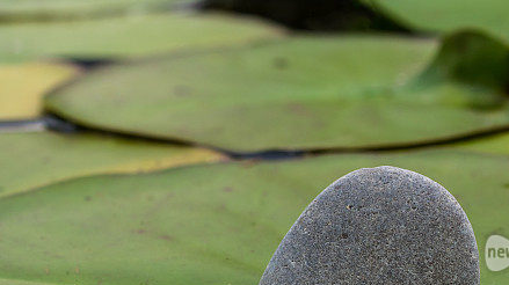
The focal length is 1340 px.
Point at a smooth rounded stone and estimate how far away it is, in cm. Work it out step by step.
Location: (379, 245)
Edges: (275, 251), (474, 240)
Size in the image = sqrt((474 - 275)**2 + (251 - 240)**2) = 199 px
Real size ~ 5.2 cm
Depth = focal length * real size / size in the image = 1340 * 5.2 / 199 = 35.0 cm
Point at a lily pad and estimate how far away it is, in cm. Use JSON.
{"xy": [297, 95], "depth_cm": 53.1}
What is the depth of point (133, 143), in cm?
49.3
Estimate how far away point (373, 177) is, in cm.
34.7
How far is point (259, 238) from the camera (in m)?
0.392
